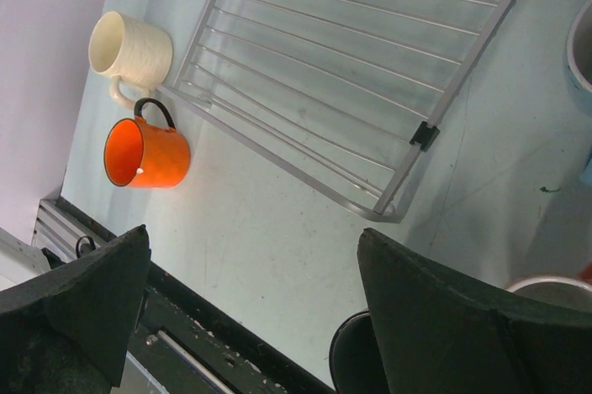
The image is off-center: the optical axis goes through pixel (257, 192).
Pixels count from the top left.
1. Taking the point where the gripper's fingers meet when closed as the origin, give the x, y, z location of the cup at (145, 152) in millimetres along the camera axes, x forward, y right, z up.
(303, -137, 67)
